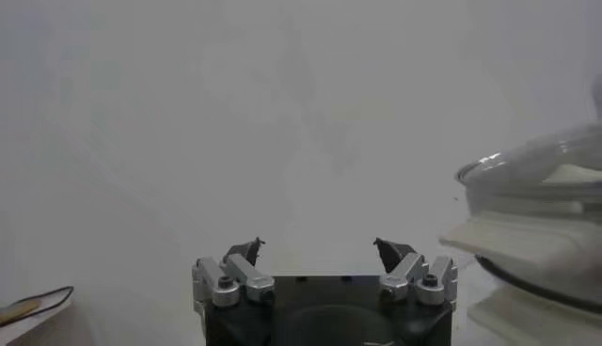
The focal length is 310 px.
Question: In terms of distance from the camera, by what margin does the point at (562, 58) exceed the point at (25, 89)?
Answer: about 93 millimetres

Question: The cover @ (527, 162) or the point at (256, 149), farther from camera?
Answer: the point at (256, 149)

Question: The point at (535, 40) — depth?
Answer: about 595 millimetres

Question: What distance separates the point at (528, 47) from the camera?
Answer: about 595 millimetres

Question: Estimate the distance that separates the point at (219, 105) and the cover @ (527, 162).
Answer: about 458 millimetres

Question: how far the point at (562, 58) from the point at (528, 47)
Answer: about 75 millimetres

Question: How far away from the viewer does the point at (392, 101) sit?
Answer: about 577 millimetres

